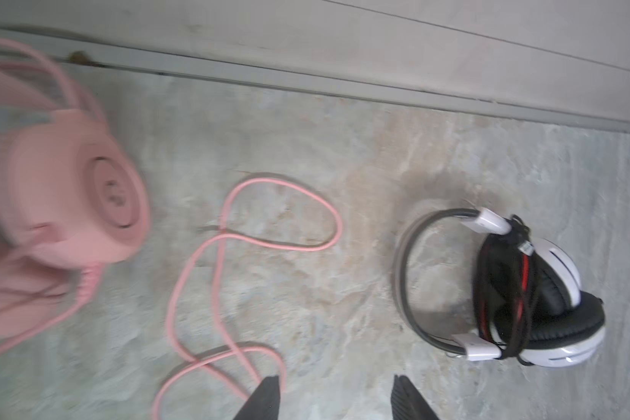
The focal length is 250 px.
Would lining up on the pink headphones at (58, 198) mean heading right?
Nope

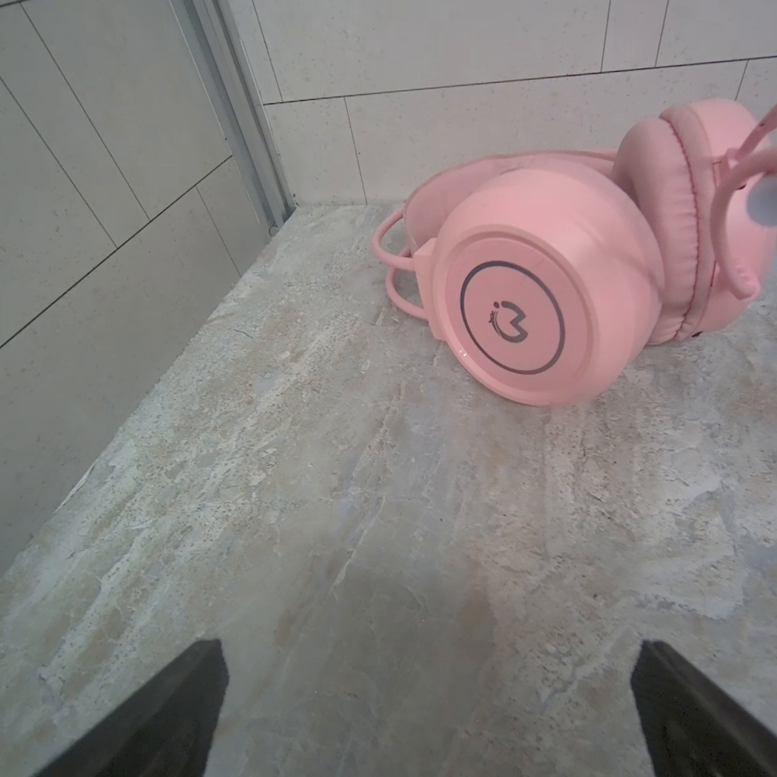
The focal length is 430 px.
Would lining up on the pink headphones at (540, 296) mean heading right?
Yep

